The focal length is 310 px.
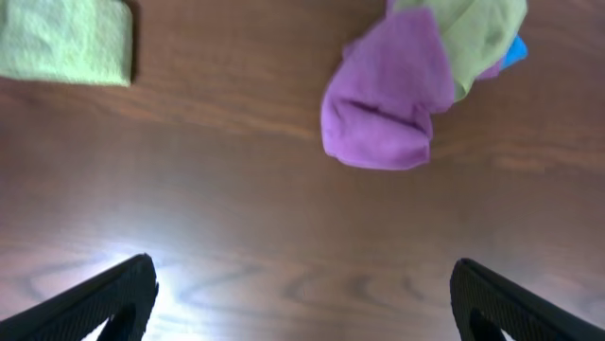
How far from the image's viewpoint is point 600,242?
0.509 meters

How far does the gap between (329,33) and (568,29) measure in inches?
16.31

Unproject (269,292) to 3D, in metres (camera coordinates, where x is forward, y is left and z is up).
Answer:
(0.421, 0.041, -0.169)

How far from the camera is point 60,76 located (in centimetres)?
35.7

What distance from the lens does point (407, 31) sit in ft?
1.233

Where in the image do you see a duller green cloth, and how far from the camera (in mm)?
[474,34], 403 mm

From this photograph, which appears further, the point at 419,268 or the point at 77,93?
the point at 419,268

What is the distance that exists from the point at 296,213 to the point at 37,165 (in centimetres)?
33.4

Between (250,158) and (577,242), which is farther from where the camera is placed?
(577,242)

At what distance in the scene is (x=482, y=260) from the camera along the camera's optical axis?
1.553ft

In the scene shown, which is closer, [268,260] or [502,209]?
[268,260]

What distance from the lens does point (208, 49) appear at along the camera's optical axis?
0.416m

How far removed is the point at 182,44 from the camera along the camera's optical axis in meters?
0.410

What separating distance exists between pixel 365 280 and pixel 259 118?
0.905ft

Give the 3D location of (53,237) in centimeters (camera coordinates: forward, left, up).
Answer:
(38.1, 30.9, -8.5)

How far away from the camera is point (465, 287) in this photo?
8.7 cm

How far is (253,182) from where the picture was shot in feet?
1.381

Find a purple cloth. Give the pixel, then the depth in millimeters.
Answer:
(388, 95), 393 millimeters

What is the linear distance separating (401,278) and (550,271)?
26.0 centimetres
